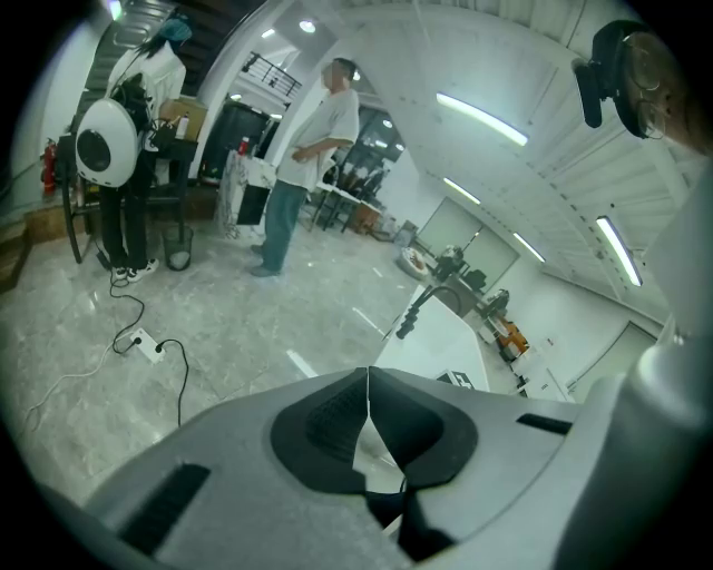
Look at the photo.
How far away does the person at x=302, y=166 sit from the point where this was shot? approximately 0.963 metres
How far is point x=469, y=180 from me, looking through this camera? approximately 3.522 metres
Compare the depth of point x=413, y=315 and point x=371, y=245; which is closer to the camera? point x=413, y=315
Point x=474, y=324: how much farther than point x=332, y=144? approximately 2.759 metres
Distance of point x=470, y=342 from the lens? approximately 1.230 metres
